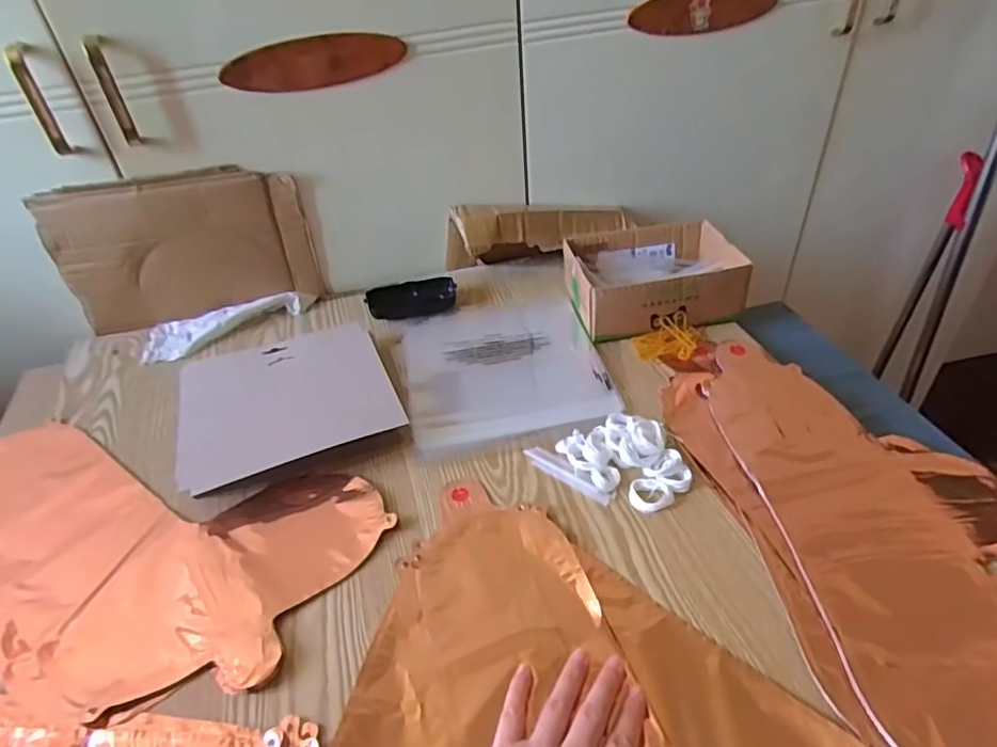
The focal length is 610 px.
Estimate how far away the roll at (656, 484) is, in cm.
51.3
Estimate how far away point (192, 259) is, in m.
0.704
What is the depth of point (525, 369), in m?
0.653
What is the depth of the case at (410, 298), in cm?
75.5
